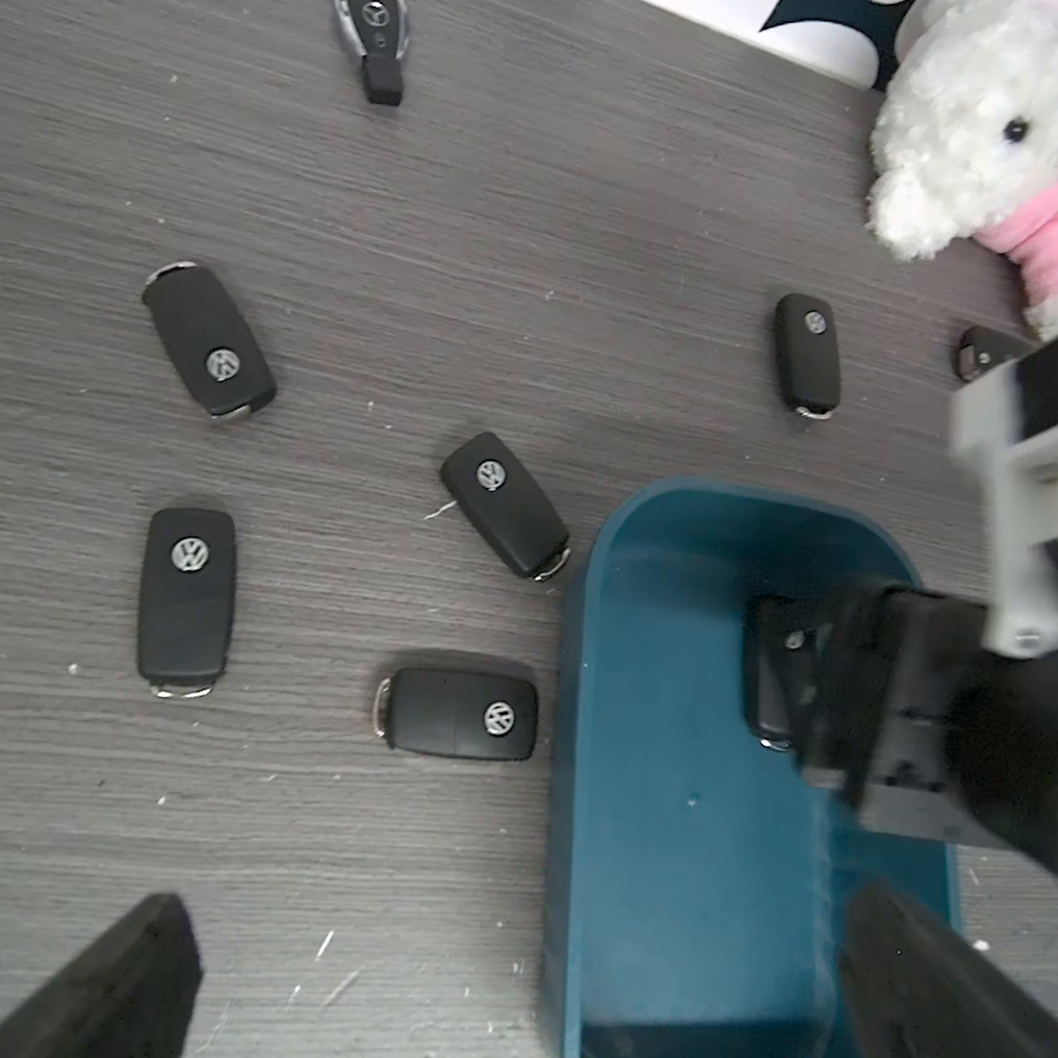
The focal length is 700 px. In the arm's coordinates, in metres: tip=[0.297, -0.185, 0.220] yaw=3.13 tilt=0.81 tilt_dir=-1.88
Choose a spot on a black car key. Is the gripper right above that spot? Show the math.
Black car key: at (206, 339)
Going straight down, the gripper lands at: (356, 825)
Error right in the picture ≈ -0.077 m
Error up in the picture ≈ 0.187 m
Picture right, in the arm's axes = (cos(yaw), sin(yaw)) = (cos(3.13), sin(3.13)) = (-1.000, 0.012)
Picture up, in the arm's axes = (-sin(yaw), cos(yaw)) = (-0.012, -1.000)
Move = error right * picture right + error up * picture up = -0.077 * (-1.000, 0.012) + 0.187 * (-0.012, -1.000) = (0.075, -0.188) m
Target = tip + move = (0.297, -0.185) + (0.075, -0.188) = (0.372, -0.373) m
Length of the move = sqrt(0.075^2 + (-0.188)^2) = 0.202 m
Lined up (within 0.02 m)? 0.202 >= 0.02, so no
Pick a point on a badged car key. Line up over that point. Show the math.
Badged car key: at (192, 539)
Going straight down, the gripper lands at: (356, 825)
Error right in the picture ≈ -0.072 m
Error up in the picture ≈ 0.103 m
Picture right, in the arm's axes = (cos(yaw), sin(yaw)) = (cos(3.13), sin(3.13)) = (-1.000, 0.012)
Picture up, in the arm's axes = (-sin(yaw), cos(yaw)) = (-0.012, -1.000)
Move = error right * picture right + error up * picture up = -0.072 * (-1.000, 0.012) + 0.103 * (-0.012, -1.000) = (0.071, -0.104) m
Target = tip + move = (0.297, -0.185) + (0.071, -0.104) = (0.368, -0.289) m
Length of the move = sqrt(0.071^2 + (-0.104)^2) = 0.126 m
Already lined up (within 0.02 m)? 0.126 >= 0.02, so no
